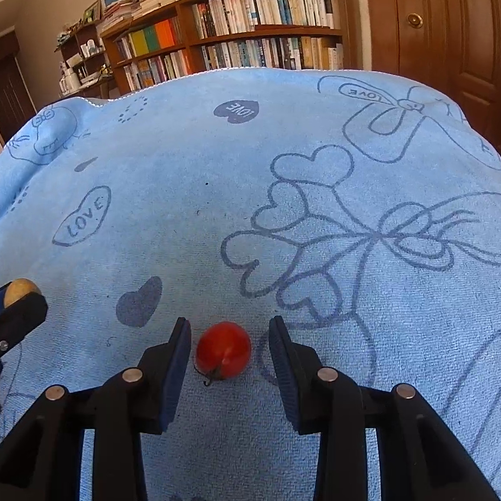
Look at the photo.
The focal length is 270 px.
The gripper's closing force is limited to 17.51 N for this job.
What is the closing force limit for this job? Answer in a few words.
17.51 N
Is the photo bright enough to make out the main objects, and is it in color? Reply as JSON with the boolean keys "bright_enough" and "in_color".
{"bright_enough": true, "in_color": true}
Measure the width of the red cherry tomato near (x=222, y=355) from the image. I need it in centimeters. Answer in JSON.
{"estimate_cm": 2.8}
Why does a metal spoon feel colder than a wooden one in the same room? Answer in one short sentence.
Metal conducts heat away from your hand faster than wood does.
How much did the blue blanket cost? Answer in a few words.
Can't tell from the photo.
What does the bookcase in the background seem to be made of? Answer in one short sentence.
The bookcase seems to be made of wood.
